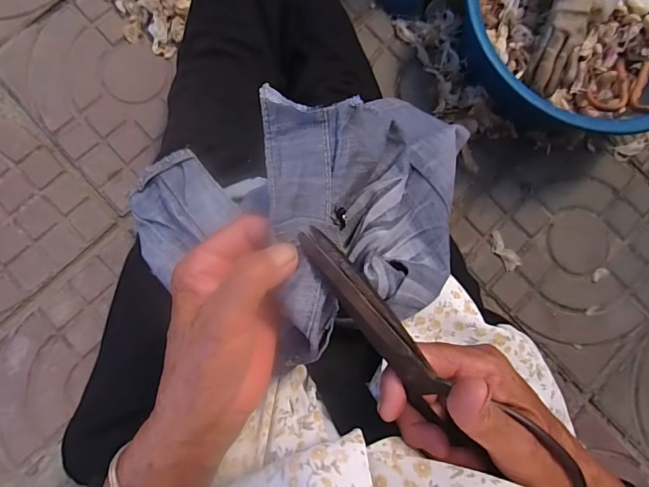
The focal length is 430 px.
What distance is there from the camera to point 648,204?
62.5cm

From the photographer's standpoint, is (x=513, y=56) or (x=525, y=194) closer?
(x=513, y=56)

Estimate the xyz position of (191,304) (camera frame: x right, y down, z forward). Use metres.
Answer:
(-0.069, 0.030, 0.224)

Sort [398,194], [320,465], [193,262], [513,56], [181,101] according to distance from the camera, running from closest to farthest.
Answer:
[320,465]
[193,262]
[398,194]
[181,101]
[513,56]

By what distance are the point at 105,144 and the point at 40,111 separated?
0.103m

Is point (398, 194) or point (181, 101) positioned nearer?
point (398, 194)

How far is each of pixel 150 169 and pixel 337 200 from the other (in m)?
0.203

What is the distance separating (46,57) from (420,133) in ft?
1.848

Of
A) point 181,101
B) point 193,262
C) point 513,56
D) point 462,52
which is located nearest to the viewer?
point 193,262

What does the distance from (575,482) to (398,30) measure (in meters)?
0.596

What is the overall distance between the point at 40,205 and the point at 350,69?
462 millimetres

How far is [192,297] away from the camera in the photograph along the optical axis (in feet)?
0.740

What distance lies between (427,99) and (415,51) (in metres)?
0.077

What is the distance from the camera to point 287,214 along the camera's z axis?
0.224m

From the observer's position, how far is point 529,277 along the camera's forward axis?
61.7 cm

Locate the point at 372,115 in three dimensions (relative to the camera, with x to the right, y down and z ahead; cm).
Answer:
(3.5, -9.4, 30.2)

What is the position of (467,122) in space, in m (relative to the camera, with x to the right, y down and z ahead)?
(0.208, -0.179, 0.609)

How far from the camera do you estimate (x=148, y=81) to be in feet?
1.960

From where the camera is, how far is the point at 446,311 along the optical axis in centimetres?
33.7

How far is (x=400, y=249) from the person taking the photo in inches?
13.78

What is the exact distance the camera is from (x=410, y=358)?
0.235 meters

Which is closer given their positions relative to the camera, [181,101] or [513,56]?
[181,101]

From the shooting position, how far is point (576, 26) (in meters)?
0.503
